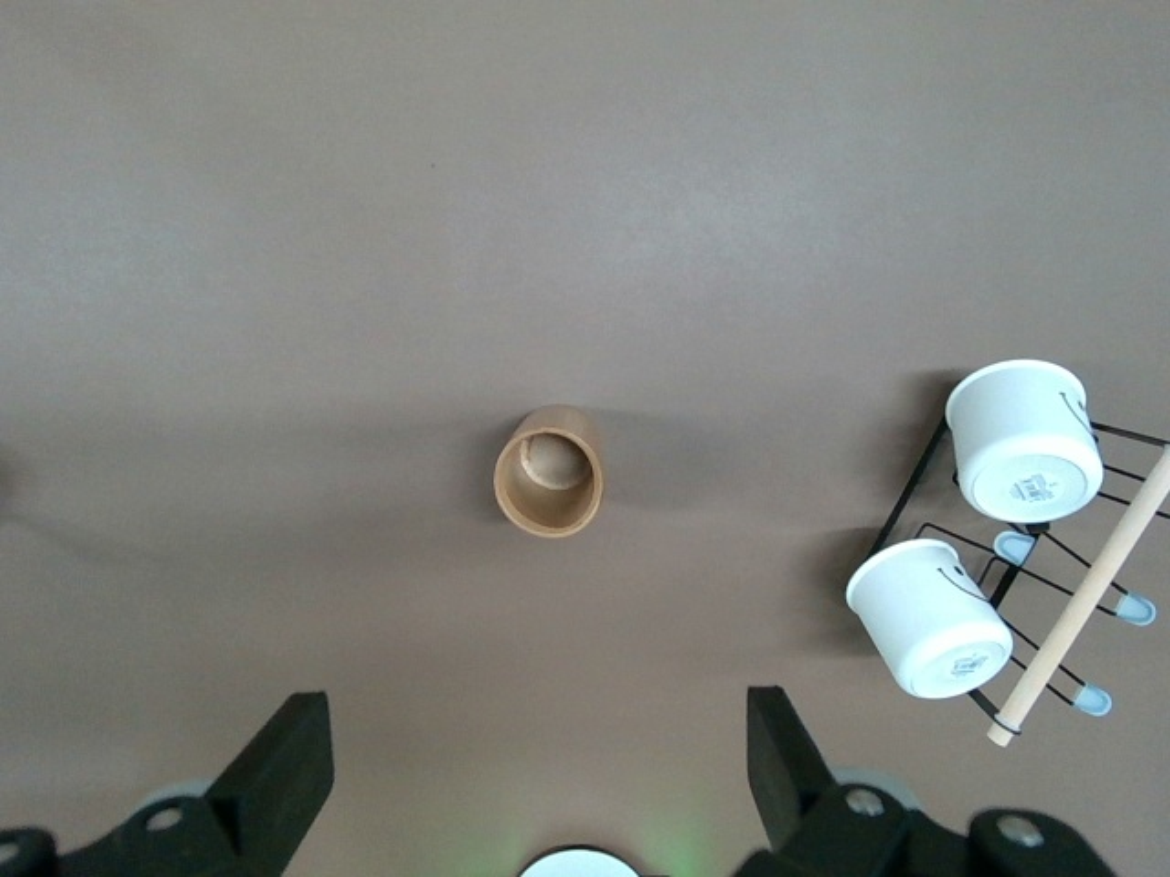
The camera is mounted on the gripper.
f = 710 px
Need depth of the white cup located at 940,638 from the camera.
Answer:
49.1 centimetres
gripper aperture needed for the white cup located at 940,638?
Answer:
8.5 centimetres
